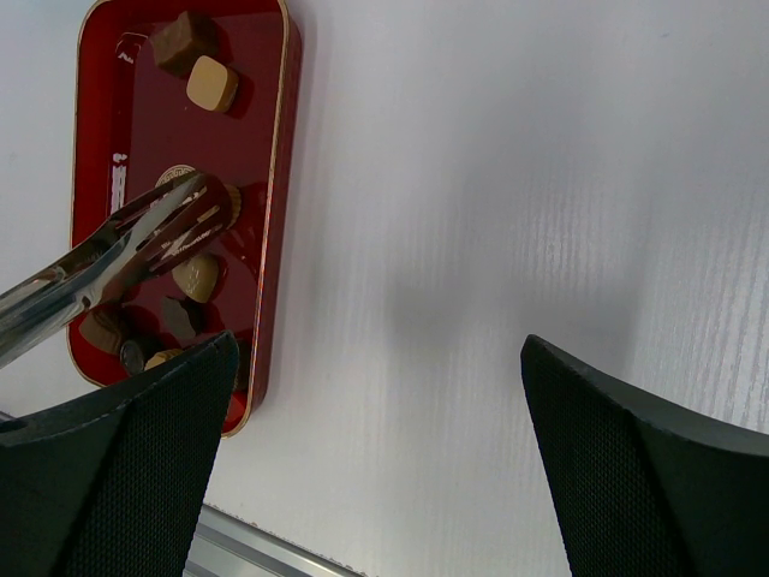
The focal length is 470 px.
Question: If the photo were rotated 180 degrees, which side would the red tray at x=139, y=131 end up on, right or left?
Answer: right

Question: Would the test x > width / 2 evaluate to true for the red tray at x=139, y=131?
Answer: no

